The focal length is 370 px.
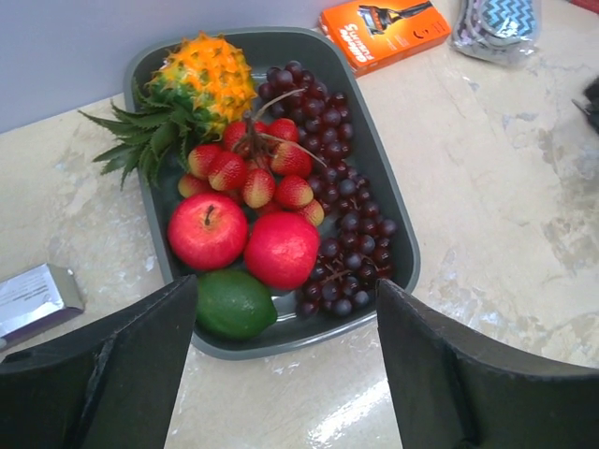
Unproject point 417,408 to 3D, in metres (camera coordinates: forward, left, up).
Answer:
(0.097, -0.030, -0.049)

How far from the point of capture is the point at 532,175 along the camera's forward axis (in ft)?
1.716

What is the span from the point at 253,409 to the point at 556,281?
42.0 cm

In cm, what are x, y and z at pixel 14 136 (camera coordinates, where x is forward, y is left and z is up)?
(40.0, 32.2, 10.1)

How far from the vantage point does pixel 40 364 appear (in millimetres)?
67

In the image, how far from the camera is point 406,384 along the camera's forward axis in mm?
107

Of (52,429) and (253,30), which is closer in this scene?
(52,429)

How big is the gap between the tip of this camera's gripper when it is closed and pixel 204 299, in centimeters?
20.7

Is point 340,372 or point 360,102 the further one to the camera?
point 360,102

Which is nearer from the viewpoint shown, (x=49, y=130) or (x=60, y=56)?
(x=60, y=56)

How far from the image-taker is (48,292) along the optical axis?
327 mm

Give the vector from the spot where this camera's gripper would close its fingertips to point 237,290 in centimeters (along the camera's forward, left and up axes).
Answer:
(19.1, 5.5, -3.4)

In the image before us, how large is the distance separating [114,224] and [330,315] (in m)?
0.254

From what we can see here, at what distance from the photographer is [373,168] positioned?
0.423 m

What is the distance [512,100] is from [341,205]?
0.352 meters

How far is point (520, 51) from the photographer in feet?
1.791

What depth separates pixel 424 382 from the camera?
0.302ft

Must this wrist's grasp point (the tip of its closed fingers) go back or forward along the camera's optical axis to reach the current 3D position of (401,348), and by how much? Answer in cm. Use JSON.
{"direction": "back", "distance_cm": 3.6}

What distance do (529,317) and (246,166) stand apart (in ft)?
1.306

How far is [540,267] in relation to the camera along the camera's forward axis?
1.584 feet

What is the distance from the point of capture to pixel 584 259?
1.643ft

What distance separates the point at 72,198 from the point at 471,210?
0.485 meters

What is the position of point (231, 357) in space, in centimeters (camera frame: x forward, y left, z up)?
(32.4, 6.6, -11.6)

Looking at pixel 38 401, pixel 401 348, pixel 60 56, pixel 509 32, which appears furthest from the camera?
pixel 509 32

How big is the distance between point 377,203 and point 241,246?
169mm

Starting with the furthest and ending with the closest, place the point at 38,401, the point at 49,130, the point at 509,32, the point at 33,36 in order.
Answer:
the point at 509,32 → the point at 49,130 → the point at 33,36 → the point at 38,401

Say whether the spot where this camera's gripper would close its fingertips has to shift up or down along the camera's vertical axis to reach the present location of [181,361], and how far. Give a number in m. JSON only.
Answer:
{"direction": "down", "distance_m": 0.024}
